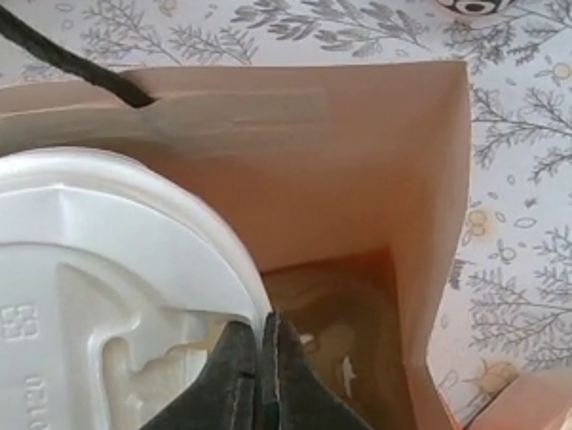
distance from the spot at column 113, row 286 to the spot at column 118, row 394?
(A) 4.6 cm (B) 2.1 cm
B
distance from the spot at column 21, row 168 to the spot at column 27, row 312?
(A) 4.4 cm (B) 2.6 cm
B
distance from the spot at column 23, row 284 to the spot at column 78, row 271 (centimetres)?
1.0 cm
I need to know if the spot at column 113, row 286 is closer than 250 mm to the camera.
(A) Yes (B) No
A
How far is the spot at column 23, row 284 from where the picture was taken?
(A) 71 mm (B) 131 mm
B
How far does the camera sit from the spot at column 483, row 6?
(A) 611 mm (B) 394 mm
B
